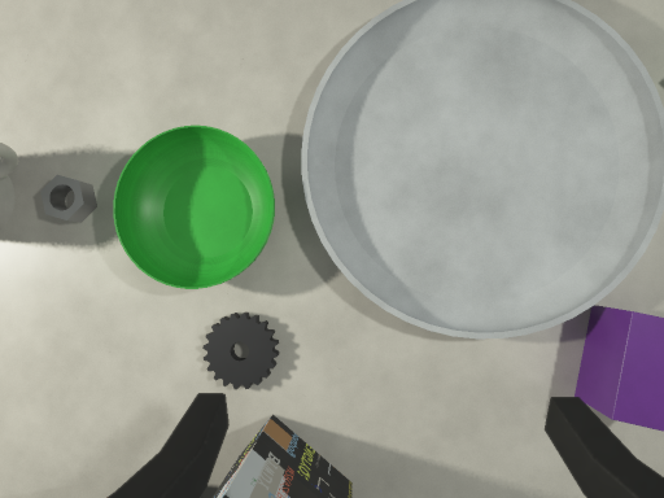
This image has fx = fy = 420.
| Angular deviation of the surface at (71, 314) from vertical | 90° |
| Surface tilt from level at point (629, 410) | 0° |
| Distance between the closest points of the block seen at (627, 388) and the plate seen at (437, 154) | 0.8 cm |
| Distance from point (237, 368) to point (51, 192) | 19.9 cm |
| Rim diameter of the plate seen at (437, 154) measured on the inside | 24.7 cm |
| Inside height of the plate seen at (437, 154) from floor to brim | 1.9 cm |
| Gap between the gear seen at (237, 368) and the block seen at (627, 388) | 22.0 cm |
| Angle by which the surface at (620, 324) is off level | 90° |
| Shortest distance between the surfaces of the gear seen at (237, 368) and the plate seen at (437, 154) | 7.1 cm |
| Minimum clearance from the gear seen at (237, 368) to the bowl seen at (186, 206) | 2.8 cm |
